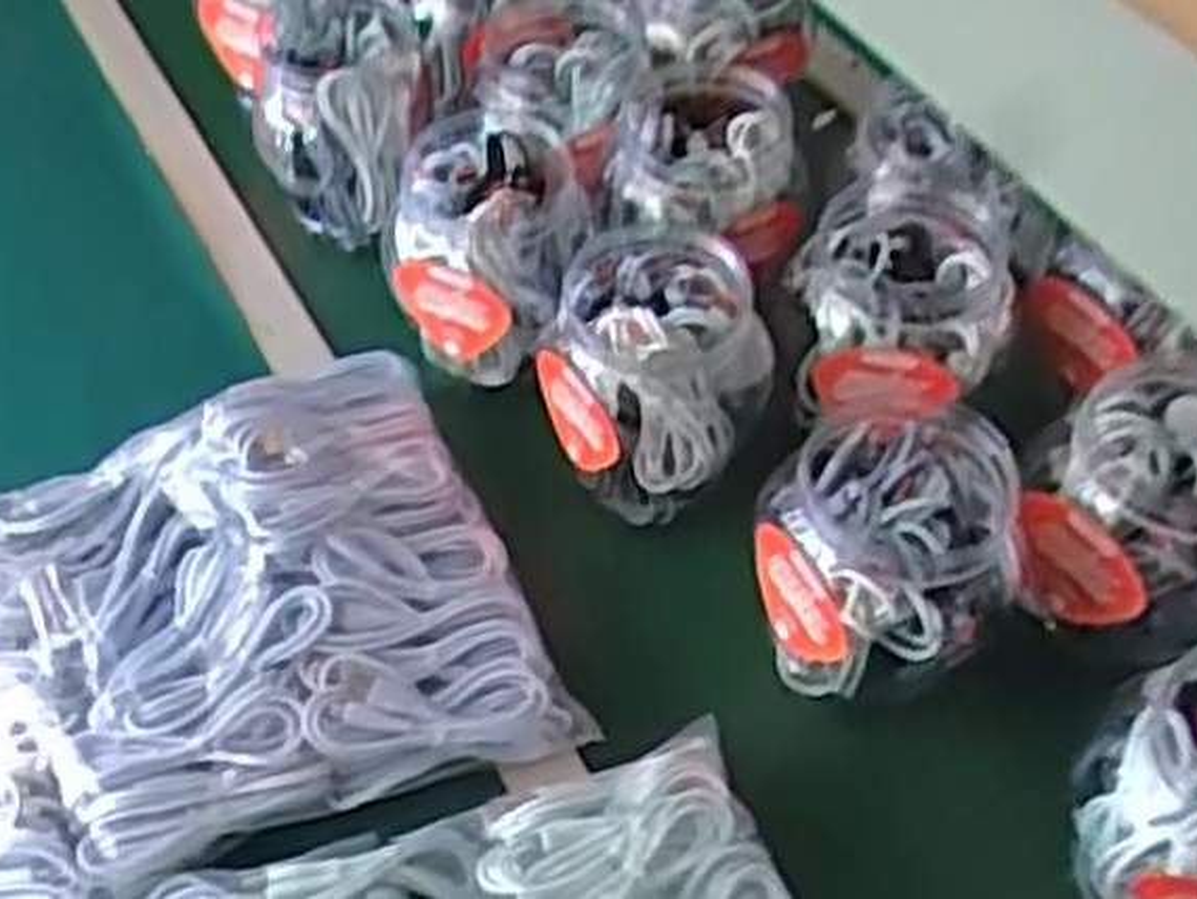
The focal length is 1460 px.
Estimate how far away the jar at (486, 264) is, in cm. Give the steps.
Endpoints: (532, 117), (426, 359)
Real span ≈ 15.2 cm
Apparent span = √((532 − 426)² + (359 − 117)²) = 264 px
Depth = focal length × real span / apparent span = 1460 × 15.2 / 264 = 84.1 cm
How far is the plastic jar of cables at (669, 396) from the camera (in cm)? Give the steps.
Endpoints: (650, 228), (650, 526)
Real span ≈ 15.8 cm
Apparent span = 526 − 228 = 298 px
Depth = focal length × real span / apparent span = 1460 × 15.8 / 298 = 77.4 cm
